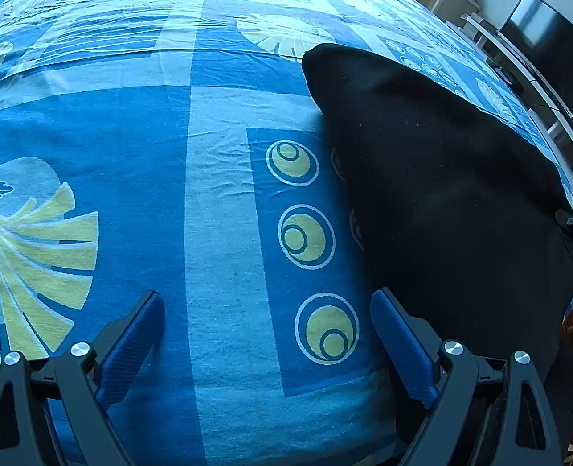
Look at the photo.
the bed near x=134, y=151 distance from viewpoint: 0.135 m
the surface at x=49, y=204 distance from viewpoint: 0.107 m
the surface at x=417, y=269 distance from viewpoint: 0.113 m
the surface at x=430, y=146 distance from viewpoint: 0.133 m
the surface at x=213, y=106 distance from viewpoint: 0.165 m
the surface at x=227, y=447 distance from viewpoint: 0.089 m
